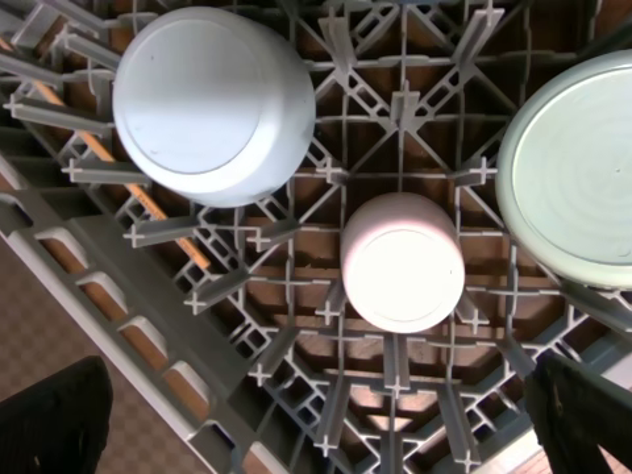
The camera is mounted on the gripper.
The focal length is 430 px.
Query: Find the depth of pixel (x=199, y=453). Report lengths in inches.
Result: 9.4 in.
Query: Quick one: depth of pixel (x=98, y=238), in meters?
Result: 0.300 m.
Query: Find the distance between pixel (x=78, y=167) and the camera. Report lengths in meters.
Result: 0.244 m.
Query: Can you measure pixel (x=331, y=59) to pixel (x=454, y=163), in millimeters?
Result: 109 mm.
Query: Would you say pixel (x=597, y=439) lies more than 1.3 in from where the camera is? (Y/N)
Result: Y.
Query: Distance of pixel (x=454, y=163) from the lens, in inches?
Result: 11.2 in.
